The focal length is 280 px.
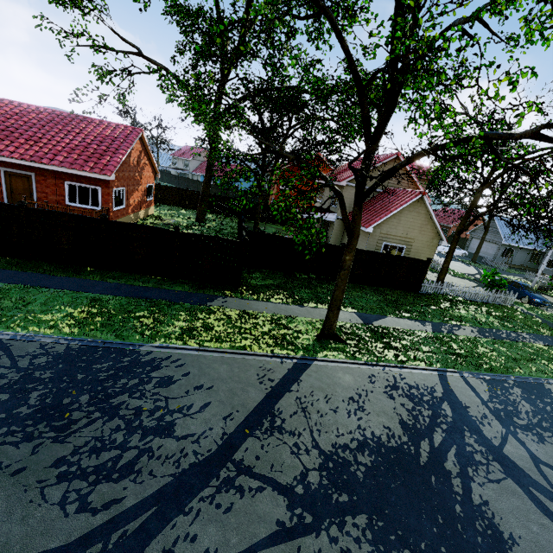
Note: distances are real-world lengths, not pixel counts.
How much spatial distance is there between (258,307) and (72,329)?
677 cm

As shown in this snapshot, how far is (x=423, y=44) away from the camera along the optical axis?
5172 millimetres

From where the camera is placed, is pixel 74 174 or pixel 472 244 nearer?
pixel 74 174

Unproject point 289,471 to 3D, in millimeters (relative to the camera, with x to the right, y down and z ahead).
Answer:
(278, 4046, 5742)

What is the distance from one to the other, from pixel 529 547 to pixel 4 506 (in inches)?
364

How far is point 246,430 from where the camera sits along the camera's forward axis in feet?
21.1

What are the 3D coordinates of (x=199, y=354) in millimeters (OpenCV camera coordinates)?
(-2454, 2481, 8773)

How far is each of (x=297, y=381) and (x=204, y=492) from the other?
3966 millimetres

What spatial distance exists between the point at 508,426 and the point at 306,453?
6708 millimetres

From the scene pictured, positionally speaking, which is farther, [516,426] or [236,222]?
[236,222]

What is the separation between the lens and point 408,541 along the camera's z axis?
496 cm

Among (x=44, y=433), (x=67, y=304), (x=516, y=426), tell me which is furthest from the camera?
(x=67, y=304)

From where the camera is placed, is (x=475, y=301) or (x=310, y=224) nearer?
(x=310, y=224)

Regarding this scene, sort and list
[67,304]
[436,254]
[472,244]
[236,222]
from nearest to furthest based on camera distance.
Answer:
1. [67,304]
2. [236,222]
3. [436,254]
4. [472,244]

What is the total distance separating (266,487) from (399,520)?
2595 mm

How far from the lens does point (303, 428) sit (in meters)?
6.84

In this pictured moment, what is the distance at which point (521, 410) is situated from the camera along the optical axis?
30.1ft

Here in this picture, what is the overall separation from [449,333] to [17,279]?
62.8 ft

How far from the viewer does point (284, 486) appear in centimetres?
543

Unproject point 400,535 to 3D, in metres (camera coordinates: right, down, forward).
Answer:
(2.25, 4.70, 5.02)

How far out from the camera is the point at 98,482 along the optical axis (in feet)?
16.0

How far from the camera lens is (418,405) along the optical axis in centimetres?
845

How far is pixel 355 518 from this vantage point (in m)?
5.15
